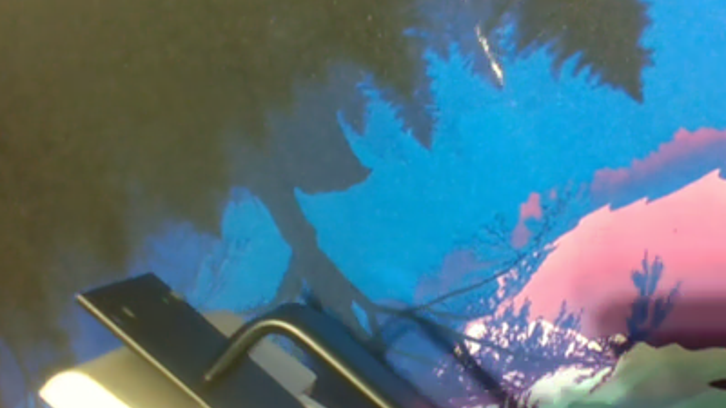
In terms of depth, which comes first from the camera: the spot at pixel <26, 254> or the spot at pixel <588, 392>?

the spot at pixel <588, 392>

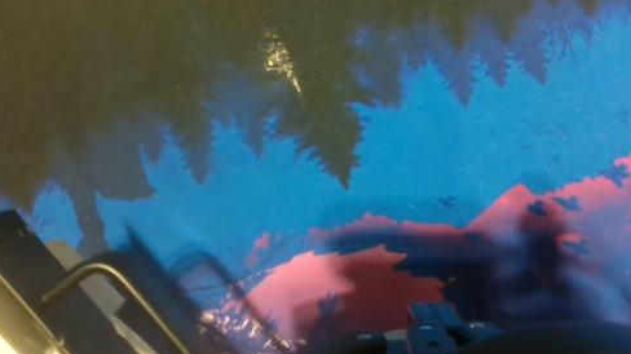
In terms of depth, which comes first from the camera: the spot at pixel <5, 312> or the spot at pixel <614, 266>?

the spot at pixel <5, 312>

